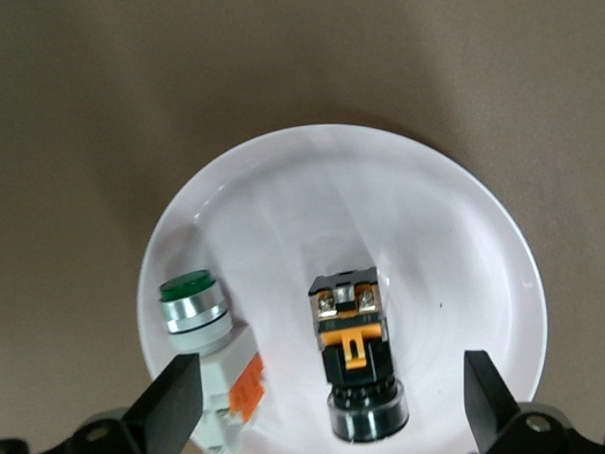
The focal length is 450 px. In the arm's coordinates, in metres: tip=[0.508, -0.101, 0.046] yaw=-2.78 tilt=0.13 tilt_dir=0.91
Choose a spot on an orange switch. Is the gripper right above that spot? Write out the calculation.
Orange switch: pixel (352, 351)
Spot straight below the gripper: (339, 336)
Gap right in the image ≈ 0.005 m
Gap up in the image ≈ -0.007 m
Image right, in the arm's axes = (cos(yaw), sin(yaw)) = (cos(-2.78), sin(-2.78)) = (-0.935, -0.354)
Image up, in the arm's axes = (-sin(yaw), cos(yaw)) = (0.354, -0.935)
Move = gap right × image right + gap up × image up = 0.005 × (-0.935, -0.354) + (-0.007) × (0.354, -0.935) = (-0.007, 0.005) m
Target = tip + move = (0.508, -0.101) + (-0.007, 0.005) = (0.501, -0.096) m
Length of the move = √((-0.007)² + 0.005²) = 0.009 m
Lined up (within 0.02 m)? 0.009 < 0.02, so yes
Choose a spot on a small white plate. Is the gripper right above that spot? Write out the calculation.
Small white plate: pixel (453, 218)
Spot straight below the gripper: (339, 336)
Gap right in the image ≈ 0.047 m
Gap up in the image ≈ 0.042 m
Image right, in the arm's axes = (cos(yaw), sin(yaw)) = (cos(-2.78), sin(-2.78)) = (-0.935, -0.354)
Image up, in the arm's axes = (-sin(yaw), cos(yaw)) = (0.354, -0.935)
Move = gap right × image right + gap up × image up = 0.047 × (-0.935, -0.354) + 0.042 × (0.354, -0.935) = (-0.029, -0.056) m
Target = tip + move = (0.508, -0.101) + (-0.029, -0.056) = (0.479, -0.157) m
Length of the move = √((-0.029)² + (-0.056)²) = 0.063 m
Lined up (within 0.02 m)? 0.063 ≥ 0.02, so no
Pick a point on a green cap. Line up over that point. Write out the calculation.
Green cap: pixel (187, 285)
Spot straight below the gripper: (339, 336)
Gap right in the image ≈ -0.069 m
Gap up in the image ≈ 0.014 m
Image right, in the arm's axes = (cos(yaw), sin(yaw)) = (cos(-2.78), sin(-2.78)) = (-0.935, -0.354)
Image up, in the arm's axes = (-sin(yaw), cos(yaw)) = (0.354, -0.935)
Move = gap right × image right + gap up × image up = -0.069 × (-0.935, -0.354) + 0.014 × (0.354, -0.935) = (0.069, 0.011) m
Target = tip + move = (0.508, -0.101) + (0.069, 0.011) = (0.577, -0.090) m
Length of the move = √(0.069² + 0.011²) = 0.070 m
Already lined up (within 0.02 m)? 0.070 ≥ 0.02, so no
